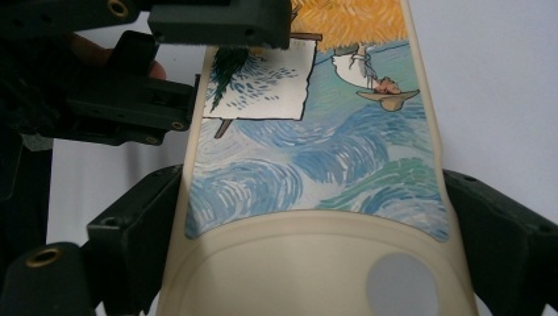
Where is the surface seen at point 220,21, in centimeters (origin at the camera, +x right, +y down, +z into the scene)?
(-1.5, -3.6, 7.5)

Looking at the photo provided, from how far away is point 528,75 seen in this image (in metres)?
0.204

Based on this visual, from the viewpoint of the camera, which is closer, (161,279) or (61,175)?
(161,279)

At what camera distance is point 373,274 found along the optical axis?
0.064 meters

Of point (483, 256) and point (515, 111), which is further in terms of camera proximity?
point (515, 111)

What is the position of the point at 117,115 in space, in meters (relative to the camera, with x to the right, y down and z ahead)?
(-0.067, -0.018, 0.120)

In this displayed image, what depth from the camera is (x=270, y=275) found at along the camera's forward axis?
0.065 metres

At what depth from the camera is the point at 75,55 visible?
4.75 inches

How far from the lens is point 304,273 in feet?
0.213

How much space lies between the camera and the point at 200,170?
76 mm

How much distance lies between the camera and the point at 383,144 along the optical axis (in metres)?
0.075

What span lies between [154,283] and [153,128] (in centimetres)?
8.7

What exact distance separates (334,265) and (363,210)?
1.5 cm

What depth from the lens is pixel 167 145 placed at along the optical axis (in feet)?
0.677

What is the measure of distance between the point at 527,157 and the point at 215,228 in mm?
204

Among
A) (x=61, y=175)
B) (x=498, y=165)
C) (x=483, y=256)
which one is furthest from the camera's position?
(x=61, y=175)

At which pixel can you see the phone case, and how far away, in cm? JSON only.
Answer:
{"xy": [316, 150], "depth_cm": 7.5}

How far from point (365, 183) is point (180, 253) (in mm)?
48
